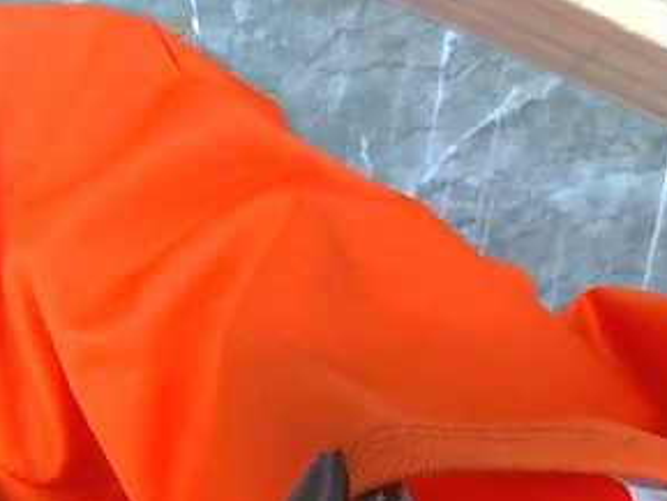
### Camera distance of the t-shirt at 195,275?
around 25.0 cm

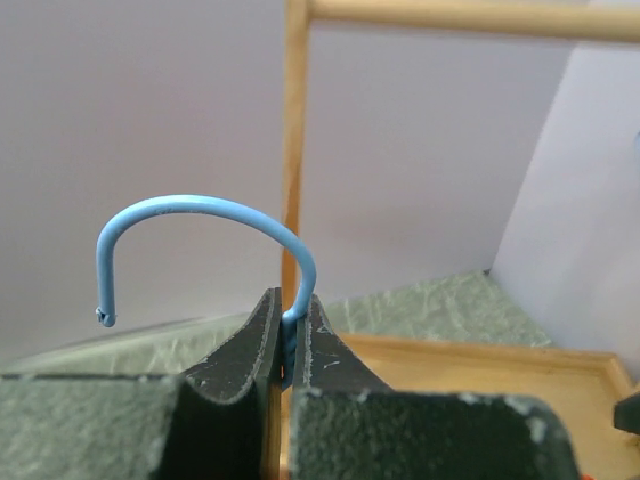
### Camera distance of the surface at 175,149?
around 63.5 cm

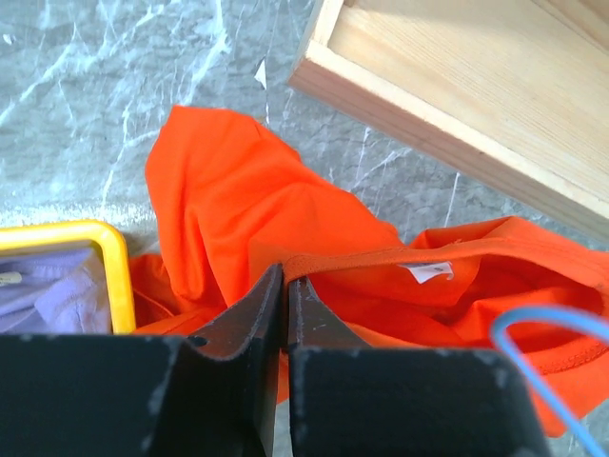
### Camera distance of the surface at 294,15?
around 32.3 cm

